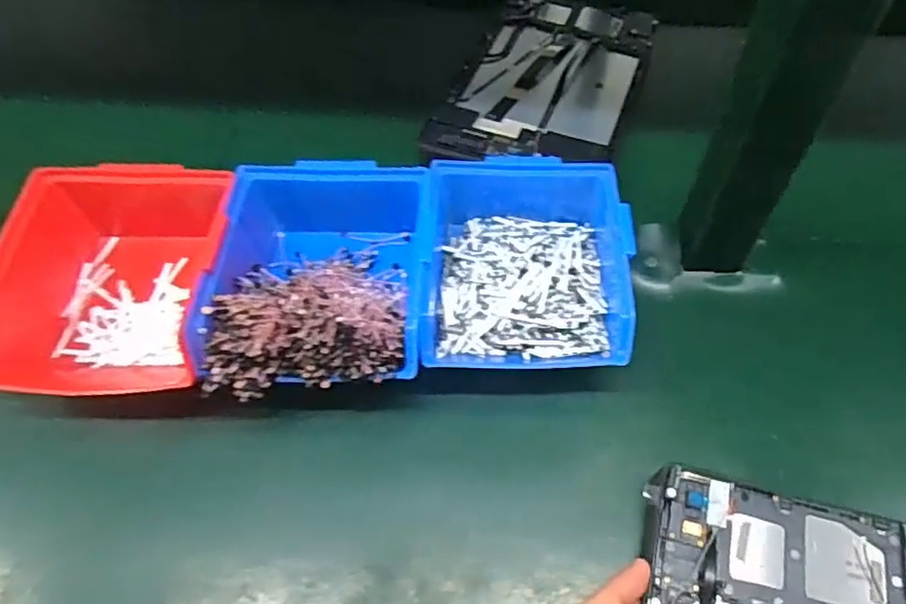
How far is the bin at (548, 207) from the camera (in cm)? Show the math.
Edge pixels: (428, 264), (630, 264)
Physical size ≈ 13.1 cm
Size in the image = 630 - 428 = 202 px
Focal length ≈ 610 px
Distance = focal length · physical size / size in the image = 610 · 13.1 / 202 = 39.6 cm
